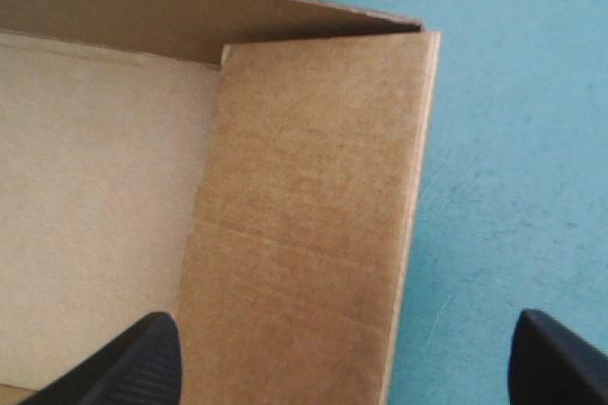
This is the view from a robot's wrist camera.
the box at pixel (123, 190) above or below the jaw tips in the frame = Above.
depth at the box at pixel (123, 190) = 280 mm.
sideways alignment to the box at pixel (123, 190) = 108 mm to the left.
